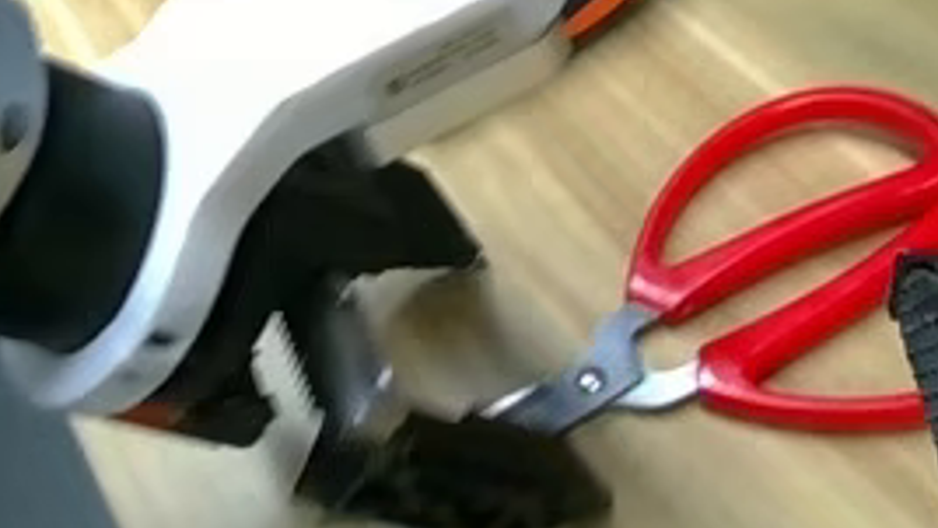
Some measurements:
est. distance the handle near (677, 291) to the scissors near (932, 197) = 6.1cm
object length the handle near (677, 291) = 7.7cm
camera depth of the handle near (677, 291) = 30.8cm
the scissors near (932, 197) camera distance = 30.7cm
